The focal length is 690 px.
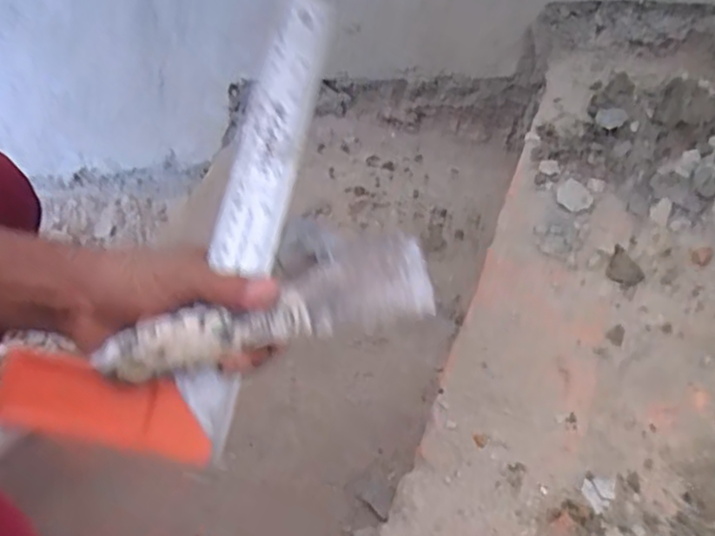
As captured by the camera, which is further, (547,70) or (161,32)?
(161,32)

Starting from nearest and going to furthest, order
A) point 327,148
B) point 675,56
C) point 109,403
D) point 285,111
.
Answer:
point 109,403 → point 285,111 → point 675,56 → point 327,148

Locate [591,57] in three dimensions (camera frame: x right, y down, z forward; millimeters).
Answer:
(236, -213, 691)

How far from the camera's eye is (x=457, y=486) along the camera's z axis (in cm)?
44.5

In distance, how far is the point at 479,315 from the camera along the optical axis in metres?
0.519

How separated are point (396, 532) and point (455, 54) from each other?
20.35 inches

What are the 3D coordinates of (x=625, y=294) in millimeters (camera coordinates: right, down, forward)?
(208, 20, 528)

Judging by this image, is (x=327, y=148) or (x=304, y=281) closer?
(x=304, y=281)

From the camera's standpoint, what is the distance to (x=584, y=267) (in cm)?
54.3

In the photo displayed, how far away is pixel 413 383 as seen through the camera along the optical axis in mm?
657

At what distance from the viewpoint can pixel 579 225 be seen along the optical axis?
561 mm

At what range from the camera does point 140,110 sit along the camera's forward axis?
2.931 feet

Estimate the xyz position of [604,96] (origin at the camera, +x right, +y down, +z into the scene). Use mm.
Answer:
(232, -161, 643)

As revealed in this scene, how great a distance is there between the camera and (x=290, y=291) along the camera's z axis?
40.0 centimetres

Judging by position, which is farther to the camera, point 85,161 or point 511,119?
point 85,161

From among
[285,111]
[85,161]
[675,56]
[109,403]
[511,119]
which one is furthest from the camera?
[85,161]

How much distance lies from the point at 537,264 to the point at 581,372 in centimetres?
10.3

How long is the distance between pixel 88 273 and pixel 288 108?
158 millimetres

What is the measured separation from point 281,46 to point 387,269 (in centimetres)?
16.0

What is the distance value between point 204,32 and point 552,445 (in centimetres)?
59.4

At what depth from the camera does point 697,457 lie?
44.8 centimetres

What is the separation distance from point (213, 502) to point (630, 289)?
1.278 ft

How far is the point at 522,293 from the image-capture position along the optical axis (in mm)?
536
